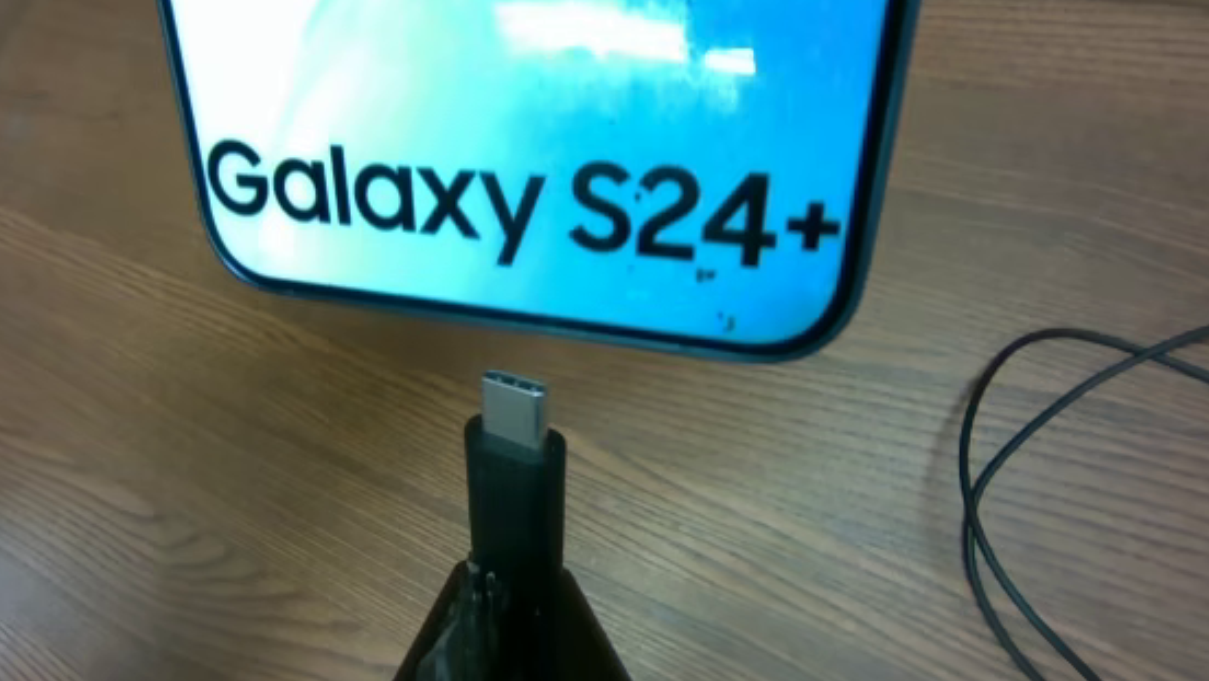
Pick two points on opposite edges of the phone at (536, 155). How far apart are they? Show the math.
True span ≈ 7.3 cm
Edges: (191, 155), (888, 155)
Apparent span = 888 - 191 = 697 px
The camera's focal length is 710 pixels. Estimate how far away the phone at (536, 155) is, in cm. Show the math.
Depth = focal length · true span / apparent span = 710 · 7.3 / 697 = 7.4 cm
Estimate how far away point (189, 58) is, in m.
0.08
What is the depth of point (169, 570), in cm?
49.8
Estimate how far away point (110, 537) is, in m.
0.52
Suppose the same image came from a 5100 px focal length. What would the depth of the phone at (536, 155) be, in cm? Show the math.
Depth = focal length · true span / apparent span = 5100 · 7.3 / 697 = 53.4 cm
